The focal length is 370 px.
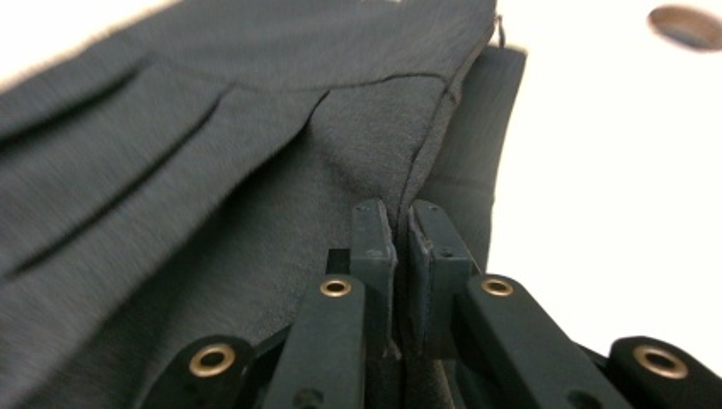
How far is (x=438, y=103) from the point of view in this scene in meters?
0.15

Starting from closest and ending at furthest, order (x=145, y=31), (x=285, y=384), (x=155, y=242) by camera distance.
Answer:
(x=285, y=384) < (x=155, y=242) < (x=145, y=31)

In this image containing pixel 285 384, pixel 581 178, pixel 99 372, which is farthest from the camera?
pixel 581 178

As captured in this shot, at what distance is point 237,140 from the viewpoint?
0.17m

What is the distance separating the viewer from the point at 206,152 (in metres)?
0.17

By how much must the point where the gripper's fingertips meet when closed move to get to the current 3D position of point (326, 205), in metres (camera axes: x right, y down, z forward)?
(-0.022, -0.008, 0.029)

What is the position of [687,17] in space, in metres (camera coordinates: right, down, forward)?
(0.206, -0.118, 0.231)

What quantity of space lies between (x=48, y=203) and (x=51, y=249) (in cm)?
2.8

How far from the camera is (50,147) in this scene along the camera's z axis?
173 millimetres

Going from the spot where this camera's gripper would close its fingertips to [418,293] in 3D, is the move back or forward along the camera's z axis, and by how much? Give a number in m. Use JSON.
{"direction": "back", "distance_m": 0.029}

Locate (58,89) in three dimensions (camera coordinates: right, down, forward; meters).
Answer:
(-0.164, -0.063, 0.199)

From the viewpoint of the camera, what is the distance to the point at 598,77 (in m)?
0.20

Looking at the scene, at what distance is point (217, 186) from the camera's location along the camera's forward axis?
0.500 ft

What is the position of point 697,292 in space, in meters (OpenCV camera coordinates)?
(0.133, 0.034, 0.144)

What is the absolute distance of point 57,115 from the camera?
187mm

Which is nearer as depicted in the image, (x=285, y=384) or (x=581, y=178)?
(x=285, y=384)

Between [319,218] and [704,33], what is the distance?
263 mm

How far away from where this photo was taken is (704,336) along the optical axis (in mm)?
136

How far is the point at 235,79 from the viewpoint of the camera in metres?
0.19

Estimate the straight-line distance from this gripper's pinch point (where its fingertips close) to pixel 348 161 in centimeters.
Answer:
4.6

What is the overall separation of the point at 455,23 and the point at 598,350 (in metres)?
0.16

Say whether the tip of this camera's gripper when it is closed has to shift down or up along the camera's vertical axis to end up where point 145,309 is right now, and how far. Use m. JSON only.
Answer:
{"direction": "down", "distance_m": 0.024}

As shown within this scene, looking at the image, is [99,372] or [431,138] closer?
[99,372]

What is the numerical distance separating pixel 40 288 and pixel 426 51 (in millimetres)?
176

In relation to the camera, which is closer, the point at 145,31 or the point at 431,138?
the point at 431,138

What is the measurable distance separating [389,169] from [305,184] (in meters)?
0.04

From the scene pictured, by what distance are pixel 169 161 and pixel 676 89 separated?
0.26 m
